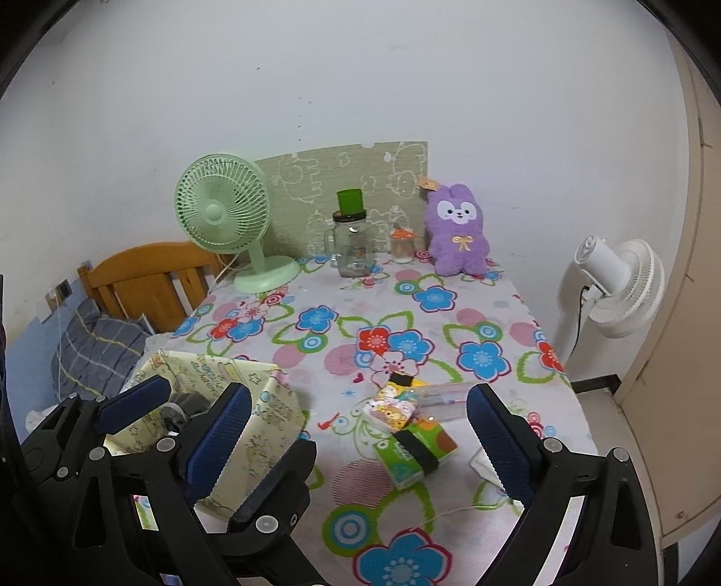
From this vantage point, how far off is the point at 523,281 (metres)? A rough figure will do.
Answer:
The depth is 0.72 m.
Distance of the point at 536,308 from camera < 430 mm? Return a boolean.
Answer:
False
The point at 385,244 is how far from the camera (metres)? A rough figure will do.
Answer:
Roughly 0.71 m from the viewpoint.
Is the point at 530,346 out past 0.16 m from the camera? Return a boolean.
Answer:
True
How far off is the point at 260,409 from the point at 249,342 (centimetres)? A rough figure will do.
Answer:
The distance is about 26 cm.
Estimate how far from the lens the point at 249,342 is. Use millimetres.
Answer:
About 454 mm from the camera.
